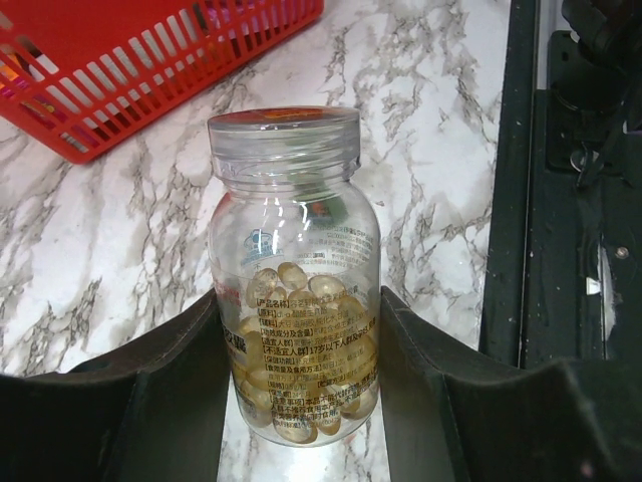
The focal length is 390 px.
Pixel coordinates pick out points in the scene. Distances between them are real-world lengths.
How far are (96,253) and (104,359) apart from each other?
0.394 m

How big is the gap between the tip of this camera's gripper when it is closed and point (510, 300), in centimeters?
26.6

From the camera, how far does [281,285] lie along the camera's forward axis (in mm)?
102

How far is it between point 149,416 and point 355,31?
551 mm

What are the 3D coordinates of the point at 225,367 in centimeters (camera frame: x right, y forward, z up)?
(-3.1, 12.3, -3.8)

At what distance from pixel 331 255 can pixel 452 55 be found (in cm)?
46.9

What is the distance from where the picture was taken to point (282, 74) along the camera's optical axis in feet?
1.637

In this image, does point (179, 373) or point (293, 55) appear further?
point (293, 55)

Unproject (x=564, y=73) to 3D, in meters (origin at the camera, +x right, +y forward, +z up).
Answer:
(0.253, 0.408, 0.180)

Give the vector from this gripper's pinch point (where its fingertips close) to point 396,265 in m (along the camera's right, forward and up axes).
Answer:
(0.076, 0.224, 0.000)

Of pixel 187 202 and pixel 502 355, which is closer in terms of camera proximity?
pixel 502 355

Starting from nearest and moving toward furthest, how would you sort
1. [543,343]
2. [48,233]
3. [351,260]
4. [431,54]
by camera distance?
1. [351,260]
2. [543,343]
3. [48,233]
4. [431,54]

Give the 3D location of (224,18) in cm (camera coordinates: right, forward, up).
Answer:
(-11.3, 44.0, 25.7)

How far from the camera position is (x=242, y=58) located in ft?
1.624

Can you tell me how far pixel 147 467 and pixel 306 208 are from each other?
0.210 ft

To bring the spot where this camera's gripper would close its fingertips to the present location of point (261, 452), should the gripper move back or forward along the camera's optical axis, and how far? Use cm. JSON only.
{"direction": "forward", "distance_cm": 17.0}

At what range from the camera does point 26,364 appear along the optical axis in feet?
1.235

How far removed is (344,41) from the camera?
0.511 meters

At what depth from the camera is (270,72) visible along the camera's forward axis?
50.3cm

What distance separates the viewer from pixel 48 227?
443 millimetres

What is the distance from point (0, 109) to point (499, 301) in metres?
0.494

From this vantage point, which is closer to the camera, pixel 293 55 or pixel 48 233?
pixel 48 233

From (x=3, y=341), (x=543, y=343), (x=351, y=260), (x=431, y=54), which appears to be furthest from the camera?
(x=431, y=54)

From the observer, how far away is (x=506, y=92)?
0.448 metres

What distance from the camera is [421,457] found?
7.5 centimetres

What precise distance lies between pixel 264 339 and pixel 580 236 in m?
0.364

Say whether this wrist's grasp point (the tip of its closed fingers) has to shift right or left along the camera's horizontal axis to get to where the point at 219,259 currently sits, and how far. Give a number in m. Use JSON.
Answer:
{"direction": "left", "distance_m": 0.023}
